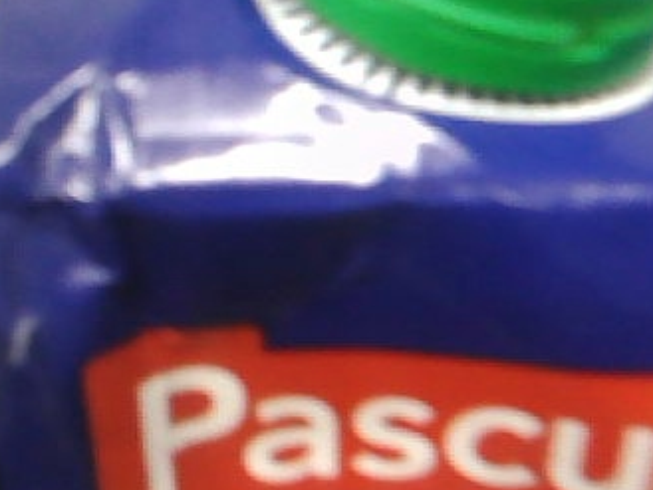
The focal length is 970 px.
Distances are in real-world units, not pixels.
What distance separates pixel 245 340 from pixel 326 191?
0.034ft

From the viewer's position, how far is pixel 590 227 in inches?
2.00

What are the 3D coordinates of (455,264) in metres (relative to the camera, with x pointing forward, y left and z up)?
(0.052, -0.007, -0.001)

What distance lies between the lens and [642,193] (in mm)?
51

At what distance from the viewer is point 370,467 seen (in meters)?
0.06

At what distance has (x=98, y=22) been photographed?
0.190 ft

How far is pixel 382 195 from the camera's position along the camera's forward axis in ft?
0.16

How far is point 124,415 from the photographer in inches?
2.28

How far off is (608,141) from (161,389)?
29 millimetres

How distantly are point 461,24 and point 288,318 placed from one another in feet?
0.06

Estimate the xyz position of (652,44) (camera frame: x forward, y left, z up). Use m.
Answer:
(0.056, -0.019, 0.012)

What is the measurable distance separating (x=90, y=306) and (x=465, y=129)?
22 millimetres

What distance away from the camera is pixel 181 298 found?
53 millimetres

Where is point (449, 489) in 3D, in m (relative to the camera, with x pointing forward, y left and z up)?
(0.060, -0.007, -0.015)

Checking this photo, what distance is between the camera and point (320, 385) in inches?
2.22

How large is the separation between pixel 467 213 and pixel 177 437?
22 millimetres

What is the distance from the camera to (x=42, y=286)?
0.05 m
